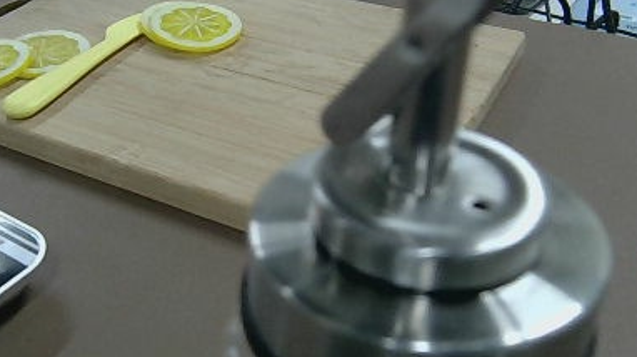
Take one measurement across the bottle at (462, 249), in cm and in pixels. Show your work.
Real size ≈ 4.9 cm
Opposite edges: (252, 216), (607, 272)
Size in pixels = √((607 - 252)² + (272 - 216)²) = 359 px
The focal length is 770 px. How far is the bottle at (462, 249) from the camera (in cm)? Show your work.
Distance = focal length × real size / size in pixels = 770 × 4.9 / 359 = 10.5 cm
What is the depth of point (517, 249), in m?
0.098
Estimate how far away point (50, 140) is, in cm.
40.7
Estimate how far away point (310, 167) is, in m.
0.117
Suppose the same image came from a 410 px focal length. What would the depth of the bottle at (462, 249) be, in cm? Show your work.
Distance = focal length × real size / size in pixels = 410 × 4.9 / 359 = 5.6 cm
